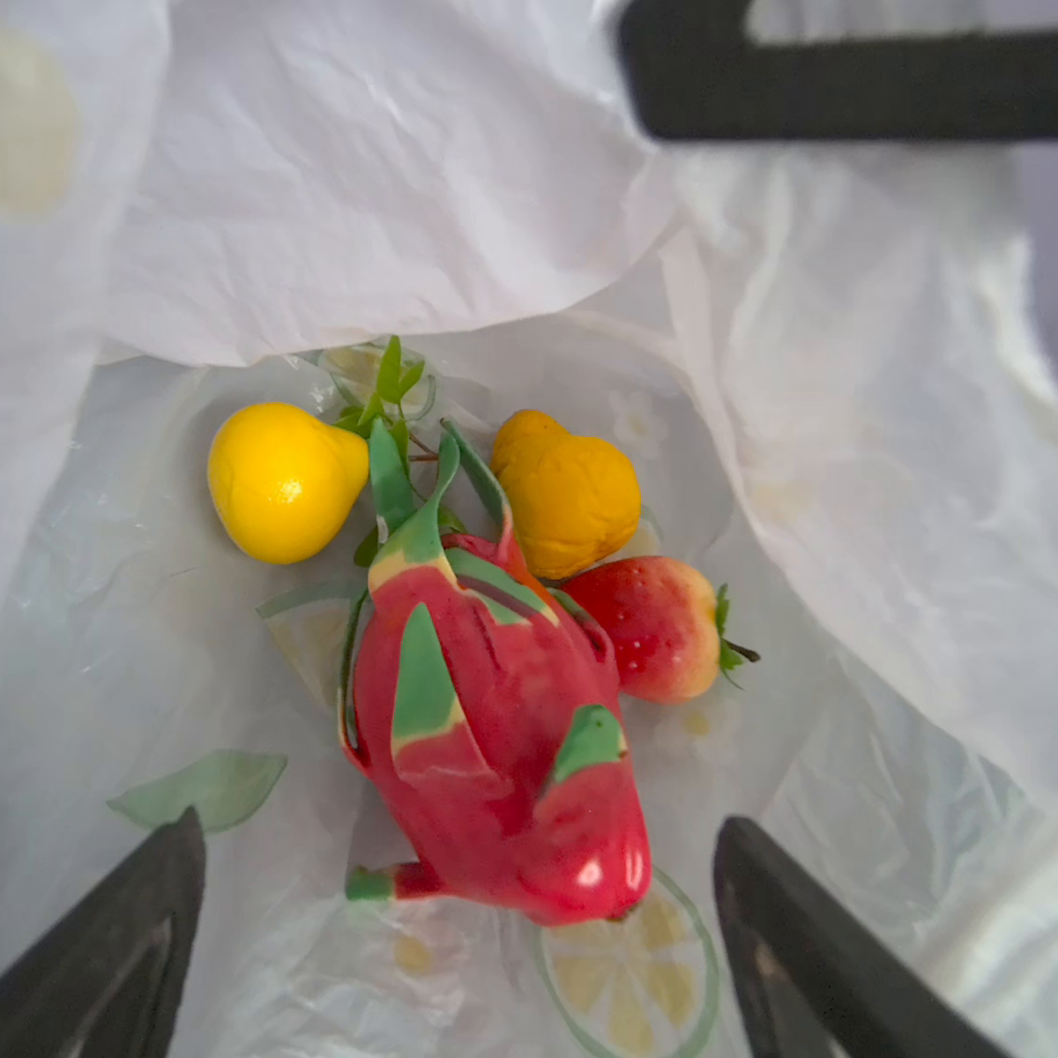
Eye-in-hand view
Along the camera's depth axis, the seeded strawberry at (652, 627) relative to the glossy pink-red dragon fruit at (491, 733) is farther.
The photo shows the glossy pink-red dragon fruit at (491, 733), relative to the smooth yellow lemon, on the right.
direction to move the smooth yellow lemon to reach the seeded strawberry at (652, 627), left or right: right
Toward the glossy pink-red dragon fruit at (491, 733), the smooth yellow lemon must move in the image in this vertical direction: down.
